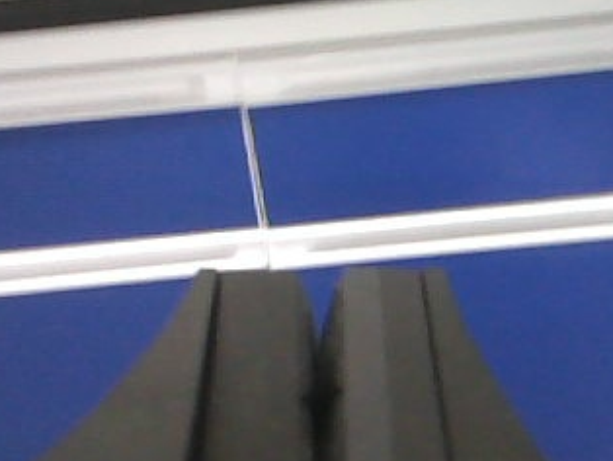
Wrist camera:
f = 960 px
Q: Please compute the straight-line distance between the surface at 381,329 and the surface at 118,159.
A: 52.1 centimeters
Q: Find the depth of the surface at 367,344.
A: Close to 10.5 centimeters.
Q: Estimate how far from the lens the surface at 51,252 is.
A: 65.8 centimeters, roughly.
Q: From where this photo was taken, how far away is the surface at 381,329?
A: Around 10.8 centimeters.
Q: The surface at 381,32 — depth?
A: 52.6 centimeters, roughly.
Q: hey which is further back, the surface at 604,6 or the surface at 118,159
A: The farther one is the surface at 118,159.
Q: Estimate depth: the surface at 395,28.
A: About 52.4 centimeters from the camera.
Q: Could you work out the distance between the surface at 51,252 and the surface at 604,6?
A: ~38.8 centimeters
